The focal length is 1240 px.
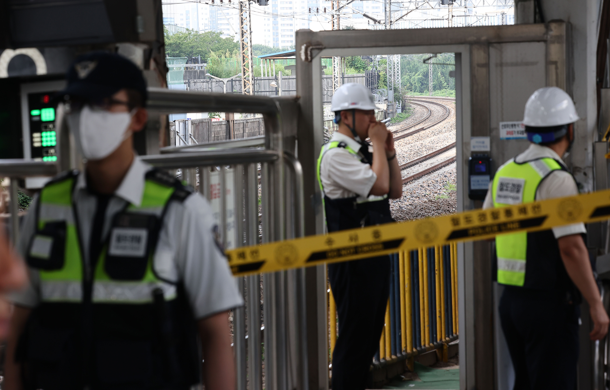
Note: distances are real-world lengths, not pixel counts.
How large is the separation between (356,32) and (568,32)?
138cm

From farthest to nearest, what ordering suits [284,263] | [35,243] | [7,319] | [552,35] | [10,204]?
[552,35]
[284,263]
[10,204]
[35,243]
[7,319]

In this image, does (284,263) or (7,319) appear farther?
(284,263)

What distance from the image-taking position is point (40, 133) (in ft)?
26.2

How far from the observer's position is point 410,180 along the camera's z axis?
3900 cm

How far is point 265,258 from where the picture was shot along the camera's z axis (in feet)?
15.9

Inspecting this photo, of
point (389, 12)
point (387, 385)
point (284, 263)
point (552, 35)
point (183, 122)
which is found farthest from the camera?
point (389, 12)

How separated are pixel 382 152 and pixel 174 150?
6.51 feet

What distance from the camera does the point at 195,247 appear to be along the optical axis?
3121mm

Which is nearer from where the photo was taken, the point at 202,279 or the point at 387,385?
the point at 202,279

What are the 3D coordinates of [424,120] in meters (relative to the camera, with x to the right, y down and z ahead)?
(6.77, -4.22, 70.44)

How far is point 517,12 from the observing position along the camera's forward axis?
8.83 meters

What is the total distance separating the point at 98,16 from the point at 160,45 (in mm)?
378

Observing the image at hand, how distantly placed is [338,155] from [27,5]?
6.55 ft

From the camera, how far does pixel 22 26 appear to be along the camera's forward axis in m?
7.19

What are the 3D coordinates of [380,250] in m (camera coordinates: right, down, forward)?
(0.31, 0.23, 5.15)

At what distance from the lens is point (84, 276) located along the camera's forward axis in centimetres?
303

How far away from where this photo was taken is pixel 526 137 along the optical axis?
8.19 m

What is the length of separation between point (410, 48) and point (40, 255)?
17.5 ft

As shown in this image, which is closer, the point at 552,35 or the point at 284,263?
the point at 284,263

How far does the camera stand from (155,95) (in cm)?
436

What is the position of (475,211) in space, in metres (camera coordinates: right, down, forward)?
(0.74, 0.07, 5.36)

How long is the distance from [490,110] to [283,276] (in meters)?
2.76
